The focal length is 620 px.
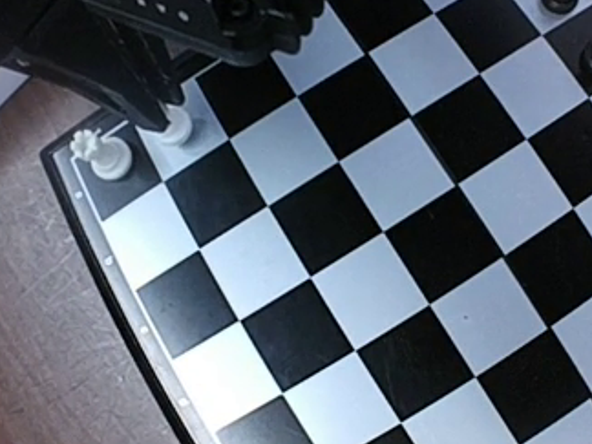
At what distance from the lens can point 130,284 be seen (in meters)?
0.24

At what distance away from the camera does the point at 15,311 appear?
0.27 m

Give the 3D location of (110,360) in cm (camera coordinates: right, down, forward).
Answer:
(-8.0, 6.0, 25.6)

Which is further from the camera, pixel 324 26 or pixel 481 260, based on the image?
pixel 324 26

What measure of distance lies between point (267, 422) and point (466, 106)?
5.54 inches

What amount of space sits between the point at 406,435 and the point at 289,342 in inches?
2.16

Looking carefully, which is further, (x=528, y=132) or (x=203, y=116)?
(x=203, y=116)

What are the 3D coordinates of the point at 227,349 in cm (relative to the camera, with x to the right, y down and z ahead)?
(-2.6, 4.8, 23.0)

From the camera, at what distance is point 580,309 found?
0.685 ft

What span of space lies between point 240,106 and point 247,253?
0.06m

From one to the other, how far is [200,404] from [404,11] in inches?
6.85

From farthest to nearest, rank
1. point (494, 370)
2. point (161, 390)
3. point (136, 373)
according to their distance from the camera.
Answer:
point (136, 373), point (161, 390), point (494, 370)

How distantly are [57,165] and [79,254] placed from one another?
0.04 m

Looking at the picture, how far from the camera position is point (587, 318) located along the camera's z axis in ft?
0.68

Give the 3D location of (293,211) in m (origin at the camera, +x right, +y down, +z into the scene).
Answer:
(-0.001, -0.004, 0.233)

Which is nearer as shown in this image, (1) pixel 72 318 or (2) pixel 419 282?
(2) pixel 419 282

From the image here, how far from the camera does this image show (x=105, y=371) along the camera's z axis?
25.6 centimetres

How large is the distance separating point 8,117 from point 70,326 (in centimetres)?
10.7

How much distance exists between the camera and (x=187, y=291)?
23.6 centimetres

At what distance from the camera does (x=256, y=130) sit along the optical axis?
0.24 meters

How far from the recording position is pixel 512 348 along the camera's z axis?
0.21m

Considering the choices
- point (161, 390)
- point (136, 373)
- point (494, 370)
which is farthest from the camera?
point (136, 373)

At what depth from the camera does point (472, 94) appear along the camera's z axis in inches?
8.93
